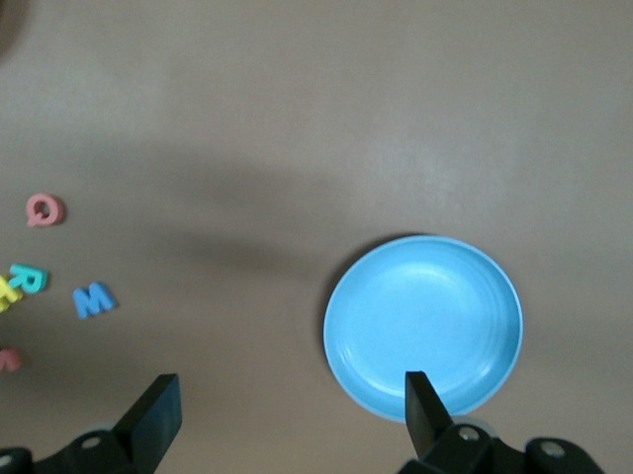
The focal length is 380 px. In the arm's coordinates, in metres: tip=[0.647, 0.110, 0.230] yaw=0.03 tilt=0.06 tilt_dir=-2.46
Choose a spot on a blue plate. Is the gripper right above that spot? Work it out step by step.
Blue plate: pixel (425, 303)
Where the gripper would land: (316, 262)
Offset right in the image ≈ 0.114 m
Offset up in the image ≈ -0.043 m
Image right, in the arm's axes = (cos(yaw), sin(yaw)) = (cos(0.03), sin(0.03)) = (1.000, 0.030)
Image up, in the arm's axes = (-sin(yaw), cos(yaw)) = (-0.030, 1.000)
Move = offset right × image right + offset up × image up = 0.114 × (1.000, 0.030) + (-0.043) × (-0.030, 1.000) = (0.115, -0.040) m
New position = tip + move = (0.647, 0.110) + (0.115, -0.040) = (0.762, 0.070) m
Distance to move = √(0.115² + (-0.040)²) = 0.122 m
Lined up (within 0.02 m)? 0.122 ≥ 0.02, so no
